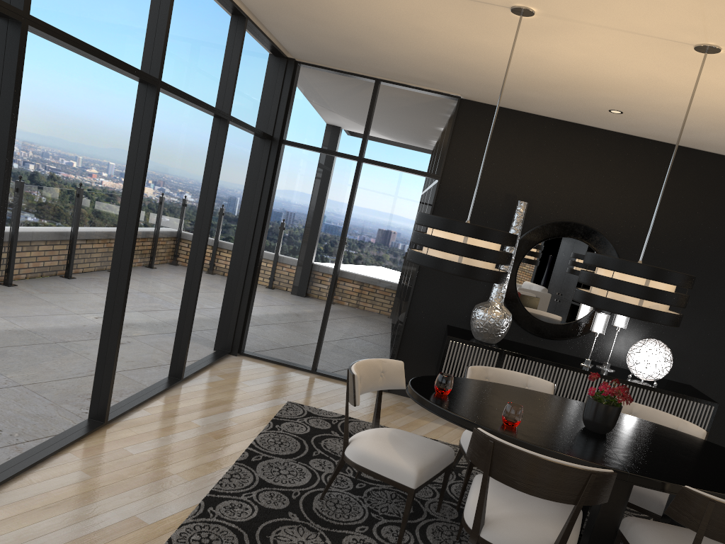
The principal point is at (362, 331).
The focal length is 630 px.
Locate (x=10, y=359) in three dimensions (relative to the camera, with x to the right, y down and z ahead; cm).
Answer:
(-161, 13, 285)

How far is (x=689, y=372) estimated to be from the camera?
18.4 ft

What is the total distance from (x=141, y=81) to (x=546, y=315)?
3853 mm

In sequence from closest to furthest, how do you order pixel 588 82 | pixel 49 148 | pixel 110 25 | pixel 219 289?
pixel 49 148
pixel 110 25
pixel 588 82
pixel 219 289

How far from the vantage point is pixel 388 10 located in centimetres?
355

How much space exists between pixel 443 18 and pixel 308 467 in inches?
107

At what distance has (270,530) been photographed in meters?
3.07

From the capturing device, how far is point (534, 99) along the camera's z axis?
488cm

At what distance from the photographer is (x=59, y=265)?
3.05 metres

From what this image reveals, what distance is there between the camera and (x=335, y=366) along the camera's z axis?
19.7 ft

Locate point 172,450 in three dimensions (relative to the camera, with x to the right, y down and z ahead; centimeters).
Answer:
(-113, 70, 372)

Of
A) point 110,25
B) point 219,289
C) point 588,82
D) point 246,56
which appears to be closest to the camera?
point 110,25

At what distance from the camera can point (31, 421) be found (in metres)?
3.14

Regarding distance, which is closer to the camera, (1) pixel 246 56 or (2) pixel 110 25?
(2) pixel 110 25

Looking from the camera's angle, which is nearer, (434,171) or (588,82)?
(588,82)

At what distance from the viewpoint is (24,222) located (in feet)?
8.92

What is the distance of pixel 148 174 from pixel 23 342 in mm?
1272

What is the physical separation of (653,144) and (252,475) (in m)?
4.30

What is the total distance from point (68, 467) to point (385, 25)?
314 centimetres

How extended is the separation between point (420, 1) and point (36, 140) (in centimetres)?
203

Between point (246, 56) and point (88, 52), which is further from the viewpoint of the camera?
point (246, 56)

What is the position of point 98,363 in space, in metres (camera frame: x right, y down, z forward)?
(-1.54, 0.19, 3.65)

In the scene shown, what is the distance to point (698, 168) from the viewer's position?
531 cm
